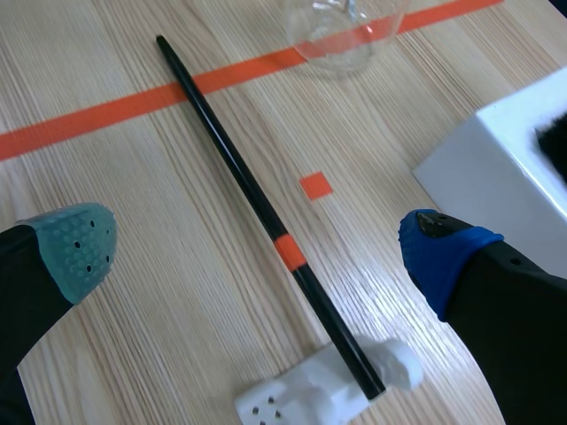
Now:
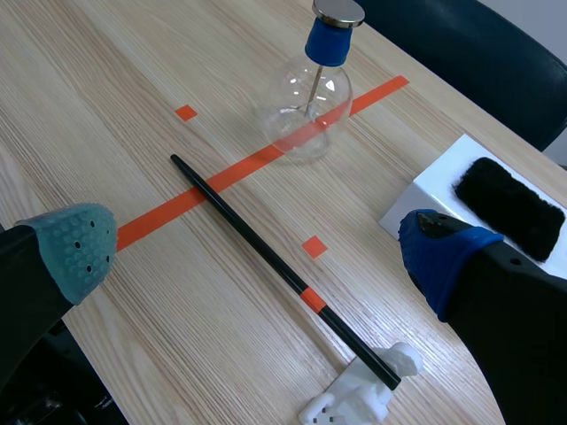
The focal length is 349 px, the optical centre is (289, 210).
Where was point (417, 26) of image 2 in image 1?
out of view
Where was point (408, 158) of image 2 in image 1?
[476, 98]
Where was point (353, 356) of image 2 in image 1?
[330, 340]
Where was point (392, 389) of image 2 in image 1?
[370, 398]
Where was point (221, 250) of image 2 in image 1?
[191, 165]
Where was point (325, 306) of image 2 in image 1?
[305, 267]
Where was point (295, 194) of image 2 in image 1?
[308, 114]
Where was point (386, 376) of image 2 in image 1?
[366, 380]
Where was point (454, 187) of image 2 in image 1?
[539, 134]
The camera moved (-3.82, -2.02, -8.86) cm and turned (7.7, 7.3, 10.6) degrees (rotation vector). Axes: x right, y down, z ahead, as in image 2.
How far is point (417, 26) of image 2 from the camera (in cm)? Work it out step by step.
In image 1: out of view, so can't triangulate
Estimated depth ≈ 60.2 cm
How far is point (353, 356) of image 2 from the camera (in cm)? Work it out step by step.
In image 1: (330, 340)
Lens distortion: small
With the camera's turn undone = (330, 340) rotated by (-7.7, -7.3, -10.6) degrees = (315, 388)
Shift in x = 315 − 353 = -38 px
Pixels from centre = 315 − 289 = 26 px
Depth = (focal length × move right − pixels from centre × move ahead) / shift = (349 × (-3.82) − 26 × (-8.86)) / (-38) = (-1333.18 − (-230.36)) / (-38) = -1102.82 / (-38) = 29.0 cm
